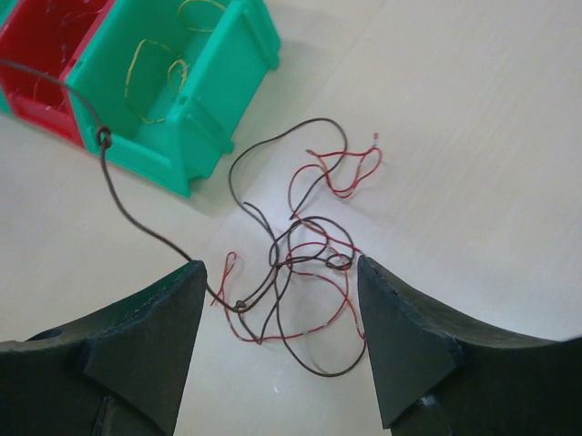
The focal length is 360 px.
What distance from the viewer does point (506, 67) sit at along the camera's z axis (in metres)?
0.27

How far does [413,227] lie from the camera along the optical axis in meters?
0.25

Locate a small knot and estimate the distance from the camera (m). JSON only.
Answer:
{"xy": [105, 136], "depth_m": 0.294}

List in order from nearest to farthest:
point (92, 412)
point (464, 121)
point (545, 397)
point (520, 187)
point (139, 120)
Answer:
1. point (545, 397)
2. point (92, 412)
3. point (520, 187)
4. point (464, 121)
5. point (139, 120)

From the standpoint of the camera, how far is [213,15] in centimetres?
34.5

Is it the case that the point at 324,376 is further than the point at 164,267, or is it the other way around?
the point at 164,267

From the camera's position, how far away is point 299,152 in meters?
0.30

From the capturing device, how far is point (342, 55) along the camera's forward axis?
1.021 feet

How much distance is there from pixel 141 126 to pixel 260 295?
20.7 cm

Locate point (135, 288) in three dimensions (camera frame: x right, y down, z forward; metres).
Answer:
(-0.132, 0.060, 0.303)

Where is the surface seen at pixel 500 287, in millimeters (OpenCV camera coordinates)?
(133, 44, 226)

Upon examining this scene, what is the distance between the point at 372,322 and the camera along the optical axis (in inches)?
4.75

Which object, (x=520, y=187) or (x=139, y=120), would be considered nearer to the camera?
(x=520, y=187)

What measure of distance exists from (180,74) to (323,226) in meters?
0.21

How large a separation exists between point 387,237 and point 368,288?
5.26 inches

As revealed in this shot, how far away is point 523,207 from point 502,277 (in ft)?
0.16

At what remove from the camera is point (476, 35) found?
279 millimetres

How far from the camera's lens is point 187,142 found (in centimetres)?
26.0
